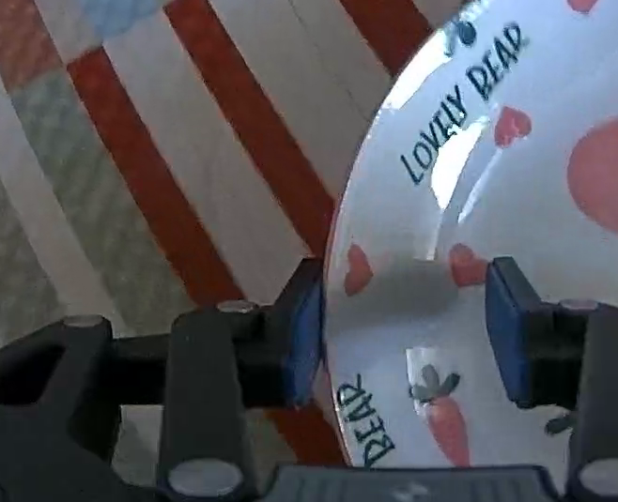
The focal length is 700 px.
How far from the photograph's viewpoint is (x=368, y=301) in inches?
6.16

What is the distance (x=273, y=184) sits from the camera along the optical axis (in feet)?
0.625

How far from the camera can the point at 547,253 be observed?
0.172 metres

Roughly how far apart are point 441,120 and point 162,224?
0.264 ft

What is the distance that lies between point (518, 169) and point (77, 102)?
125 mm

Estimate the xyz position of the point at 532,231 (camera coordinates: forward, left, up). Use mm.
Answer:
(172, -57, 4)

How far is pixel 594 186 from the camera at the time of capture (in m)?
0.174

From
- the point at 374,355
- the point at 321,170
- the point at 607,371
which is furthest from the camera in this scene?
the point at 321,170

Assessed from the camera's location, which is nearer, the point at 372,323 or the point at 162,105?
the point at 372,323

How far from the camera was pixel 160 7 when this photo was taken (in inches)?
7.70

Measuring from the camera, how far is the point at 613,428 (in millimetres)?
69

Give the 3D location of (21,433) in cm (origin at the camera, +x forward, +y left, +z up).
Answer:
(7.2, 3.2, -2.1)

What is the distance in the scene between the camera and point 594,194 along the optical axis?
0.174 meters

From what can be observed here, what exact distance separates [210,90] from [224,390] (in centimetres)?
12.8

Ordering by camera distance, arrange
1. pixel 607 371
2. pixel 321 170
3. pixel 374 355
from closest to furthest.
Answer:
pixel 607 371, pixel 374 355, pixel 321 170

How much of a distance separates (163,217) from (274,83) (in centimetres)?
4.9

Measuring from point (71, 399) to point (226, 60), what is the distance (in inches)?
5.33

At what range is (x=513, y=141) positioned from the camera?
0.559 feet

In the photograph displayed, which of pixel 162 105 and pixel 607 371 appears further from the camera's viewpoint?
pixel 162 105

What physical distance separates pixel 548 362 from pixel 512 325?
0.011 meters

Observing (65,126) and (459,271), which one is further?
(65,126)

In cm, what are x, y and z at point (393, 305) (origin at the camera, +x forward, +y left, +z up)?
(15.9, -1.9, -1.3)

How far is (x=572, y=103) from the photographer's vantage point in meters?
0.171
